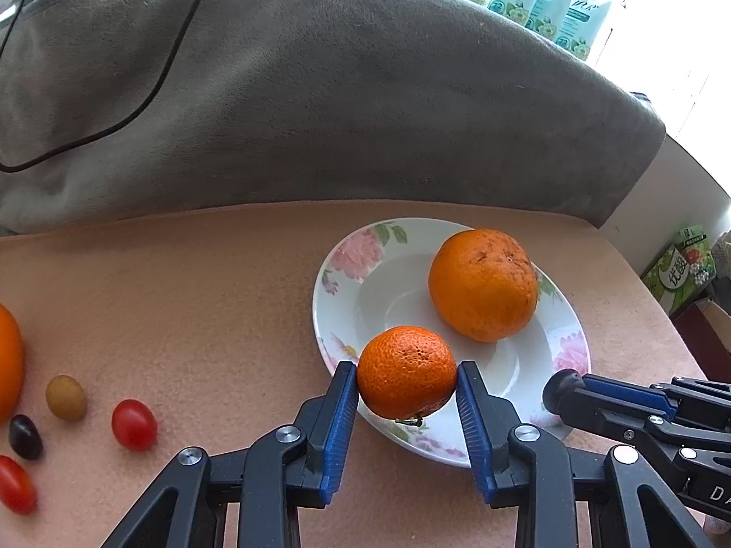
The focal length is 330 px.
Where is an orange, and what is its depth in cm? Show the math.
Pixel: (406, 370)
Edge pixels: (357, 372), (455, 372)
Apparent size = 455 − 357 = 98 px
Real size ≈ 3.4 cm
Depth = focal length × real size ÷ apparent size = 330 × 3.4 ÷ 98 = 11.4 cm
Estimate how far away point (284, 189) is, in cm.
22.6
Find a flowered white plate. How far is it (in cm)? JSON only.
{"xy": [369, 287], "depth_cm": 20.7}
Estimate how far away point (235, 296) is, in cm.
18.8
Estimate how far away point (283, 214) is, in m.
0.235
